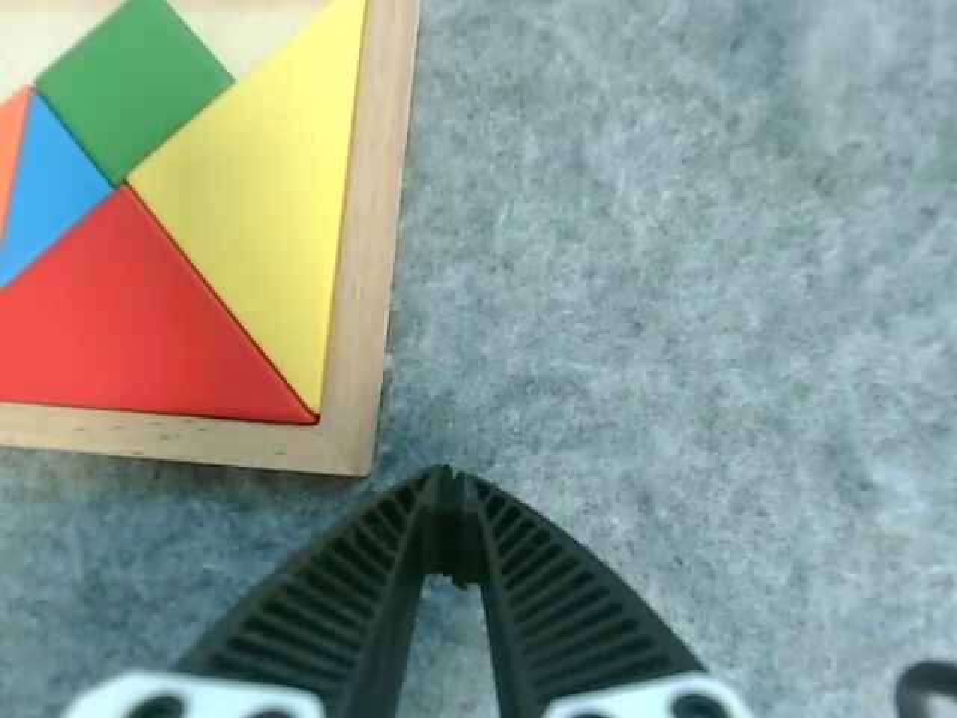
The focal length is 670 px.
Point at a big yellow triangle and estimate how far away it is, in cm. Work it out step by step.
Position in the image: (244, 186)
Edges: (130, 182), (342, 206)
Size in pixels = sqrt((342 - 130)^2 + (206 - 182)^2) = 213 px
Actual size ≈ 4.7 cm
Depth = focal length * actual size / size in pixels = 670 * 4.7 / 213 = 14.8 cm
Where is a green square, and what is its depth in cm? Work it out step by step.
Position in the image: (138, 78)
Edges: (74, 133), (191, 33)
Size in pixels = sqrt((191 - 74)^2 + (133 - 33)^2) = 154 px
Actual size ≈ 3.4 cm
Depth = focal length * actual size / size in pixels = 670 * 3.4 / 154 = 14.8 cm
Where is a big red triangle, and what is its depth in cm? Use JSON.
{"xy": [114, 325], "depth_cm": 14.0}
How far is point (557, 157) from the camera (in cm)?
14.7
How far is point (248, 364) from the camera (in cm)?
13.6
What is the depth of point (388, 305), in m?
0.145
